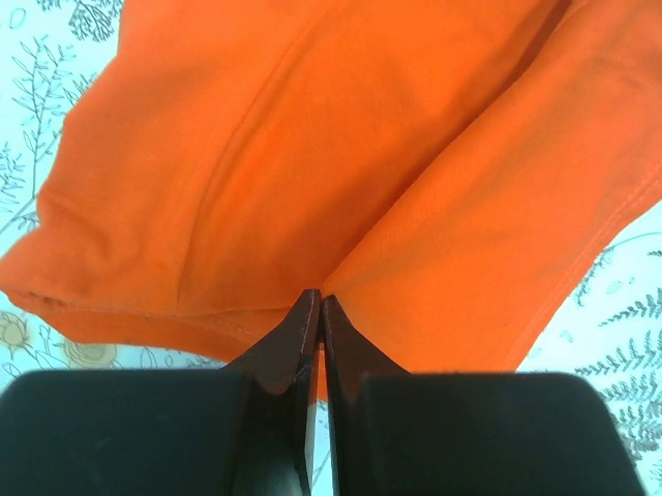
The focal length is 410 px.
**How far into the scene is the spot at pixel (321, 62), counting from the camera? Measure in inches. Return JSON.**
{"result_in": 6.3}

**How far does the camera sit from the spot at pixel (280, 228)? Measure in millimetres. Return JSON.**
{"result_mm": 180}

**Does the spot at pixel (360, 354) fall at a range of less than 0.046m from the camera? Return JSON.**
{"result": false}

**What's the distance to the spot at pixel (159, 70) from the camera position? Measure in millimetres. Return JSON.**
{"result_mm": 153}

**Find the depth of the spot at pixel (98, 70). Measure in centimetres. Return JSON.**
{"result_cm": 16.5}

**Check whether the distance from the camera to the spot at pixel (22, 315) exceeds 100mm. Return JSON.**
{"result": true}

